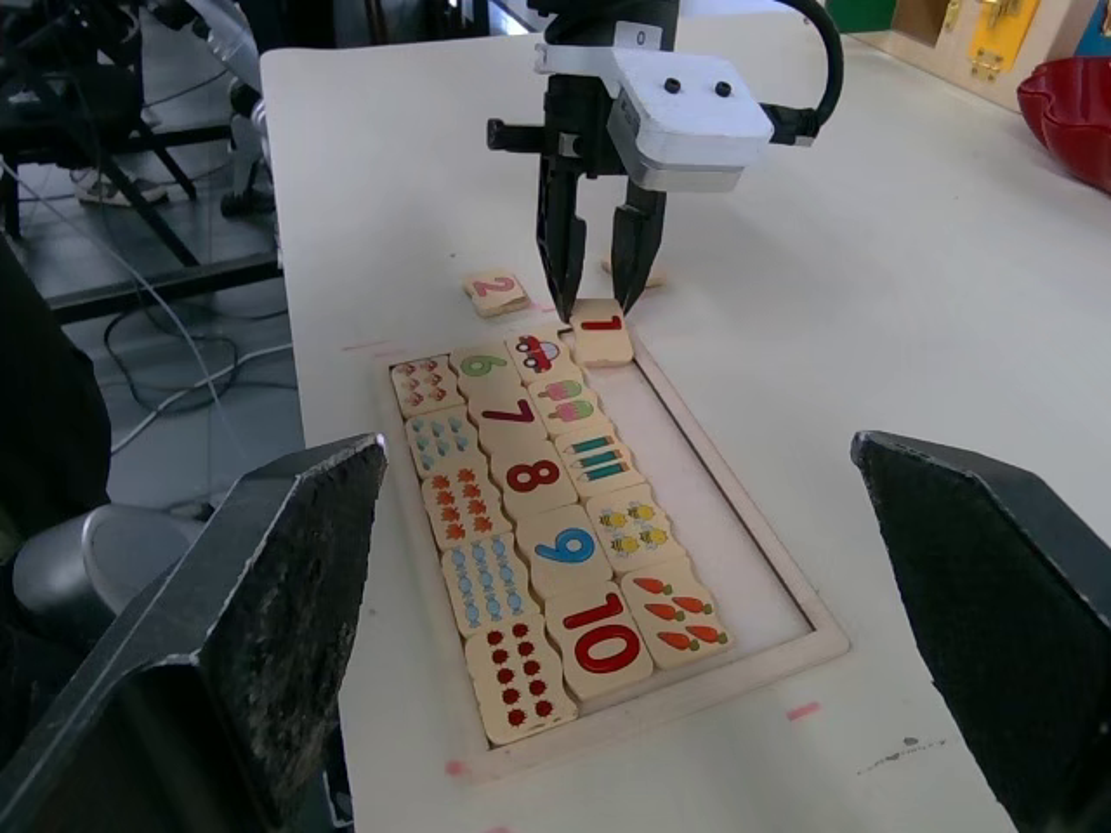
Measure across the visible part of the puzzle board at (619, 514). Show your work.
True size ≈ 12.9 cm
Opposite edges: (418, 576), (735, 479)
Apparent size = √((735 − 418)² + (576 − 479)²) = 332 px
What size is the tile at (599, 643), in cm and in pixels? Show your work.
True size ≈ 3.5 cm
Opposite edges: (580, 588), (615, 688)
Apparent size = √((615 − 580)² + (688 − 588)²) = 106 px
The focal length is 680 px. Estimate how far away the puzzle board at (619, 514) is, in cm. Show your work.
Depth = focal length × true size / apparent size = 680 × 12.9 / 332 = 26.4 cm
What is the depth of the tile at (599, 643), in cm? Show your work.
Depth = focal length × true size / apparent size = 680 × 3.5 / 106 = 22.5 cm
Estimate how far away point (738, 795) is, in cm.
19.0
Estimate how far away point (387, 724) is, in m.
0.205
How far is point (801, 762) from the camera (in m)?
0.196
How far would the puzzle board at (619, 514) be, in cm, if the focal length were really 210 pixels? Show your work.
Depth = focal length × true size / apparent size = 210 × 12.9 / 332 = 8.2 cm
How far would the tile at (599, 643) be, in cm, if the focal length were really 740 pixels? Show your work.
Depth = focal length × true size / apparent size = 740 × 3.5 / 106 = 24.4 cm
